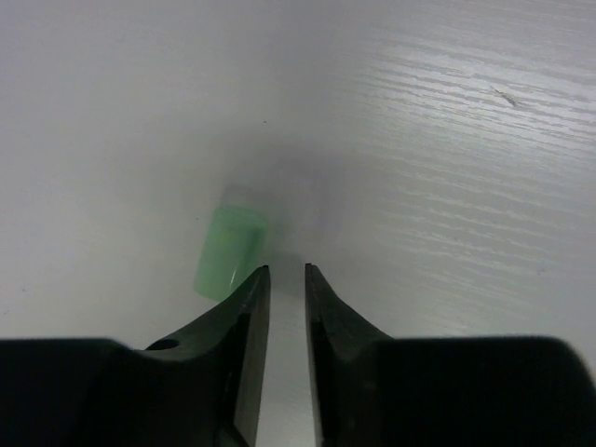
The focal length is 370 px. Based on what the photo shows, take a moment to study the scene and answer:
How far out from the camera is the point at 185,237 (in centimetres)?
17.2

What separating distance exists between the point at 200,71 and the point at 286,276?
9.6 cm

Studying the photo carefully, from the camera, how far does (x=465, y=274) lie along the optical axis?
0.502 ft

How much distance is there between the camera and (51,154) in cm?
17.5

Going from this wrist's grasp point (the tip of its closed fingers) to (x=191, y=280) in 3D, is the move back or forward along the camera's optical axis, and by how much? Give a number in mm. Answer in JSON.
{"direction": "forward", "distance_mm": 27}

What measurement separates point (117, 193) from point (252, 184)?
67 millimetres

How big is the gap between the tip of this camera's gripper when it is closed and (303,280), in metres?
0.02

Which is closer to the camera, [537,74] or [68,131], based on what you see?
[537,74]

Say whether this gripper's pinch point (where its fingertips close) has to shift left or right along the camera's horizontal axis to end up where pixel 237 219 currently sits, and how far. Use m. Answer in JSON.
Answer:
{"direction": "left", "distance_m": 0.023}

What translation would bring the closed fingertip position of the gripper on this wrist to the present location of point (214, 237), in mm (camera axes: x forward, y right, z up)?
(19, -34, 14)

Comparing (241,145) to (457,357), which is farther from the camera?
(241,145)

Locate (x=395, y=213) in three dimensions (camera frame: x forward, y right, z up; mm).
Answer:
(153, 40, 5)

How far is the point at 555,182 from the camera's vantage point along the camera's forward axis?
14.0cm

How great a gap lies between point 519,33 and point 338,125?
0.07 metres

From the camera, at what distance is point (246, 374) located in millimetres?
80

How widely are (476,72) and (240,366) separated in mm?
132

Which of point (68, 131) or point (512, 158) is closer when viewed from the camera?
point (512, 158)

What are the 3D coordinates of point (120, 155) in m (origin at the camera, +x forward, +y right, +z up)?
(0.169, -0.083, 0.032)

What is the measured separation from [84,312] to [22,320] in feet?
0.13

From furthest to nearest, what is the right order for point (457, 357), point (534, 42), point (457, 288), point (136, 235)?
point (136, 235) → point (457, 288) → point (534, 42) → point (457, 357)

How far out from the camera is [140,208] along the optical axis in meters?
0.17

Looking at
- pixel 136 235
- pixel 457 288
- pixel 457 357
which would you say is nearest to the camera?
pixel 457 357

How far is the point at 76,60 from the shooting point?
16.4cm

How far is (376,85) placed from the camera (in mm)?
144

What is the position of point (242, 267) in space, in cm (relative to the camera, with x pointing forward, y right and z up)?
(16.7, -2.6, -1.9)

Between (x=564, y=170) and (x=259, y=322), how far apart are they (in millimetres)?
127

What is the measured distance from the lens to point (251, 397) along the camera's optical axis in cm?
9.0
